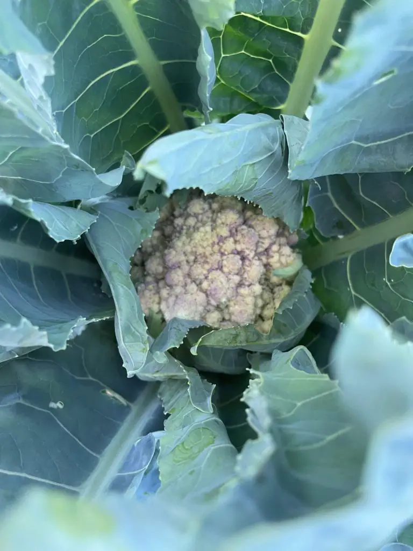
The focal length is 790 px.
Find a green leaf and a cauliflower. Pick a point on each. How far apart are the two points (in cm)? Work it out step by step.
Green leaf: pixel (116, 272), depth ≈ 56.2 cm
Cauliflower: pixel (214, 262), depth ≈ 62.5 cm
Gap across the image ≈ 7.1 cm
Depth gap = 62.5 - 56.2 = 6.3 cm
Straight-line distance = √(gap across the image² + depth gap²) = √(7.1² + 6.3²) = 9.5 cm
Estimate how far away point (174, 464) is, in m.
0.529
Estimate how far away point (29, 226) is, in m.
0.620
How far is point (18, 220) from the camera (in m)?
0.612
